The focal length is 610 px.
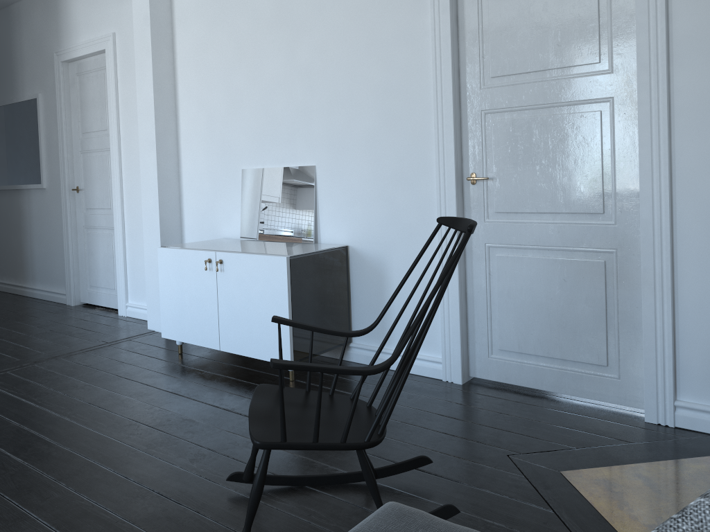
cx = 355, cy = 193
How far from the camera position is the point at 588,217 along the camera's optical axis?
2.97 meters

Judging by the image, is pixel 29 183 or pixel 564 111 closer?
pixel 564 111

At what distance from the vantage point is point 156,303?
15.6 feet

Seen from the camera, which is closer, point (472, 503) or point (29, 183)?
point (472, 503)

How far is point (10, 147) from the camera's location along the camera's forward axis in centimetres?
657

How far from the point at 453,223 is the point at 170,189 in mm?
3123

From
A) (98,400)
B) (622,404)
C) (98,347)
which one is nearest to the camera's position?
(622,404)

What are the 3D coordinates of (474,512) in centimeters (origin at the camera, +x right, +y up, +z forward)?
(41, -109, 209)

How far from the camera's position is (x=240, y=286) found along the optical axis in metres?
3.61

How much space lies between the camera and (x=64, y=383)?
11.8ft

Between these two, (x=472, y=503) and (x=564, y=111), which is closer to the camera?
(x=472, y=503)

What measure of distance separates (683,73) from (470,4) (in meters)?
1.14

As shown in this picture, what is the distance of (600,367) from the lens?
2.97 m

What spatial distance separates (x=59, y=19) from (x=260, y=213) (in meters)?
3.25

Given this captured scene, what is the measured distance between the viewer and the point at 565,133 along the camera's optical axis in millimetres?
3011

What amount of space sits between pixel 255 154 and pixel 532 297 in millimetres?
2131

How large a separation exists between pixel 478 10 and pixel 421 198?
3.51ft

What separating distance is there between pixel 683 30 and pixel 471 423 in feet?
6.50

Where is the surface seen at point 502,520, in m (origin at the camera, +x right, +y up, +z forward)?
(0.49, -1.09, 2.03)

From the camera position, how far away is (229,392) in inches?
132

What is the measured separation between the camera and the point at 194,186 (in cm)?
472

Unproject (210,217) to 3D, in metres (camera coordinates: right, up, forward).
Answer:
(-1.09, -0.19, 4.62)

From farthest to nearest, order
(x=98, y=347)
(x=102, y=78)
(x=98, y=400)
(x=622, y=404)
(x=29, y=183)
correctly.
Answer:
(x=29, y=183), (x=102, y=78), (x=98, y=347), (x=98, y=400), (x=622, y=404)
